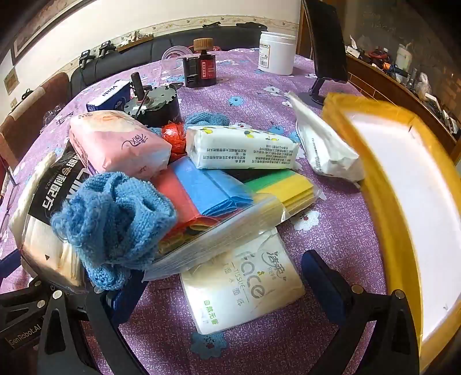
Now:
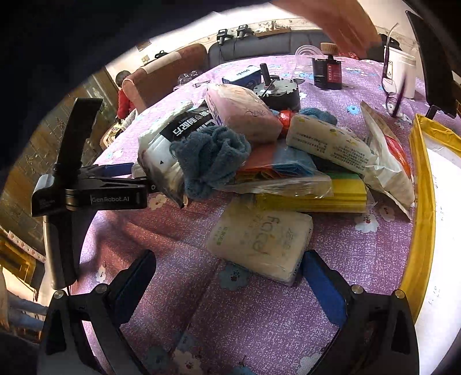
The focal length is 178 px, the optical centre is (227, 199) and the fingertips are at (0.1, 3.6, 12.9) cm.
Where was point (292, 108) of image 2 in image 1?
[172, 120]
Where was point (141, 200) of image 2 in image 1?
[50, 321]
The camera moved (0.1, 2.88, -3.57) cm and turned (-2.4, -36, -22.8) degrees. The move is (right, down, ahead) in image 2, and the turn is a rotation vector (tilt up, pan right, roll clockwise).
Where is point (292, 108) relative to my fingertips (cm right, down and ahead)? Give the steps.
In image 1: (172, 120)
Lens distortion: too large to triangulate
Estimated depth ≈ 18.1 cm
Right of the camera ≈ 7.7 cm
Down from the camera ≈ -10.8 cm
Offset = (right, down, depth) − fingertips = (7.7, -10.8, 18.1) − (0.1, 3.6, 12.9) = (7.6, -14.4, 5.2) cm
Would the fingertips close on that exact spot? no
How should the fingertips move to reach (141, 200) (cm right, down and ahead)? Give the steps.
In image 1: (50, 321)
Lens distortion: too large to triangulate
Estimated depth ≈ 13.8 cm
Right of the camera ≈ -7.3 cm
Down from the camera ≈ 0.1 cm
Offset = (right, down, depth) − fingertips = (-7.3, 0.1, 13.8) − (0.1, 3.6, 12.9) = (-7.4, -3.5, 0.9) cm
Would the fingertips close on that exact spot? no
